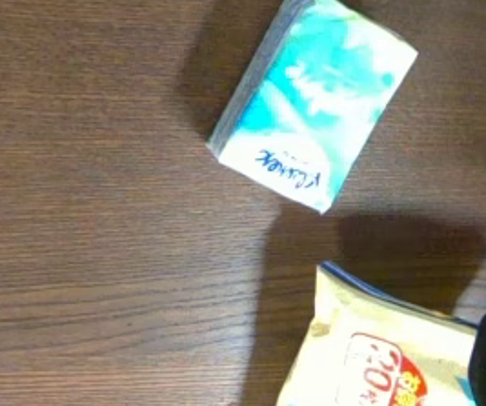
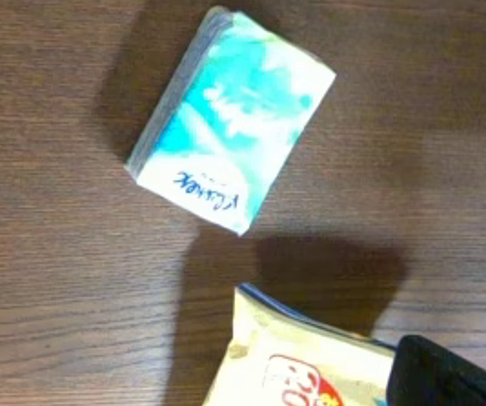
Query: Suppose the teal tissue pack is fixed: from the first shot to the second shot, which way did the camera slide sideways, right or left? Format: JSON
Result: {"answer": "right"}
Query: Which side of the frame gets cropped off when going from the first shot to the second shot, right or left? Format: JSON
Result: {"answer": "left"}
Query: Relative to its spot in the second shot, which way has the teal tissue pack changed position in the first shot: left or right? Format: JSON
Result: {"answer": "right"}
